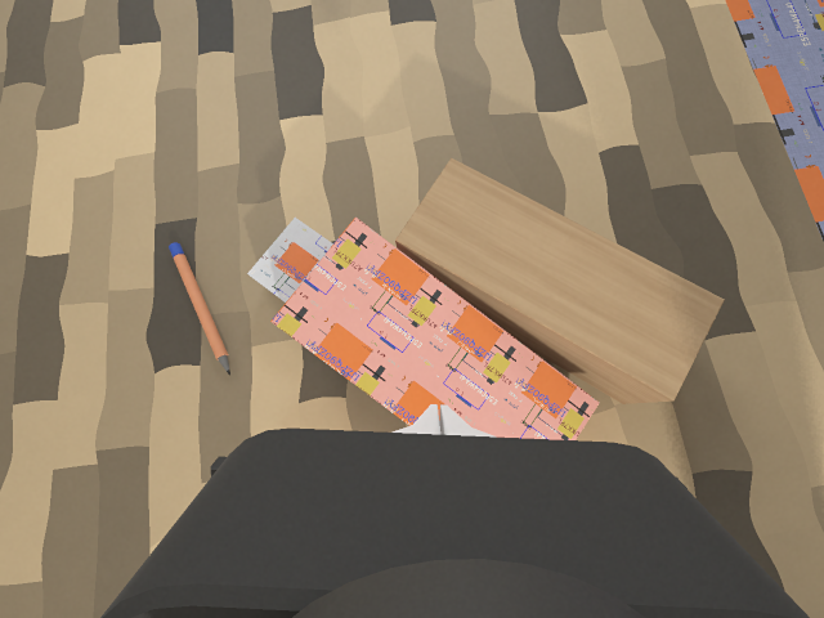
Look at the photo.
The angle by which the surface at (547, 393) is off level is 12°.
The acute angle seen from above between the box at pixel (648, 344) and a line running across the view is 33°.
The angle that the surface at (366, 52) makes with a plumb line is 90°.
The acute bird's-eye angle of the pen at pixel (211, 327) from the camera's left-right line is 61°.
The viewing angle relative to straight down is 14°.
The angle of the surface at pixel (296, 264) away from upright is 90°.
